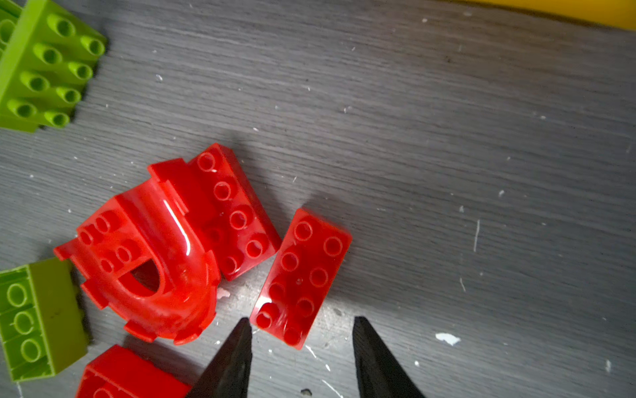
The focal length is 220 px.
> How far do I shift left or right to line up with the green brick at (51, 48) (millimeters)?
Left: 139 mm.
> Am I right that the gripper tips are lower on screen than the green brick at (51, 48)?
Yes.
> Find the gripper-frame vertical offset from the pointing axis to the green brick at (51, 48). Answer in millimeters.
Up: 103 mm.
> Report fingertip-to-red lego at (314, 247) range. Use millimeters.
34 mm.
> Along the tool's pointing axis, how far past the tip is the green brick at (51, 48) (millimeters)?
77 mm.
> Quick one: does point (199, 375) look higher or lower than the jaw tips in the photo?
Lower.
